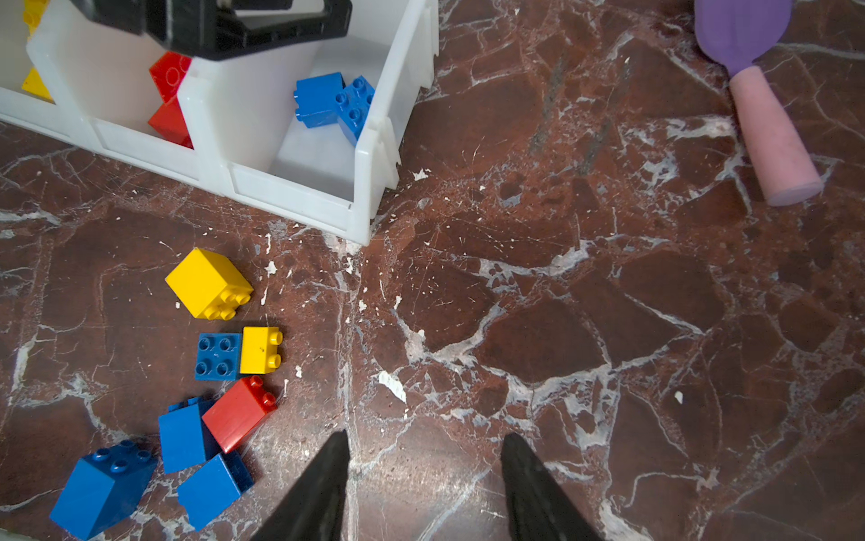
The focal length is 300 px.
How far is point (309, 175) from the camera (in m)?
0.258
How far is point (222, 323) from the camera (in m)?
0.248
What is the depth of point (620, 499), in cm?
20.6
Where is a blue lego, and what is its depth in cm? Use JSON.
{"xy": [106, 485], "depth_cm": 20.3}
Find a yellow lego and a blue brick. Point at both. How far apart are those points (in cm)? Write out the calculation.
Yellow lego: at (211, 288), depth ≈ 21.9 cm
Blue brick: at (190, 446), depth ≈ 21.8 cm
Difference across the image ≈ 10.7 cm
Depth difference = 21.9 − 21.8 = 0.1 cm
Distance = √(difference across the image² + depth difference²) = √(10.7² + 0.1²) = 10.7 cm
